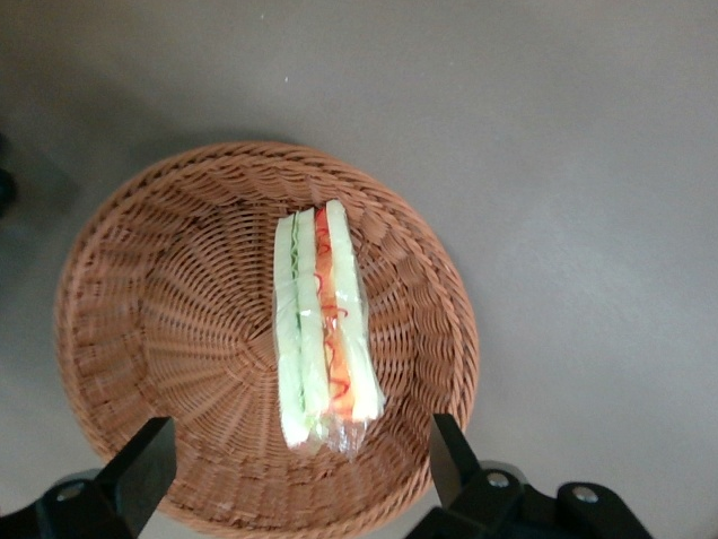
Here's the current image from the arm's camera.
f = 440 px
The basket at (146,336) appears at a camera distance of 32.1 centimetres.
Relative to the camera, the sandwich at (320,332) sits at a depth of 23.5 centimetres.
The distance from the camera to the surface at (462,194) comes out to 32.1 centimetres.
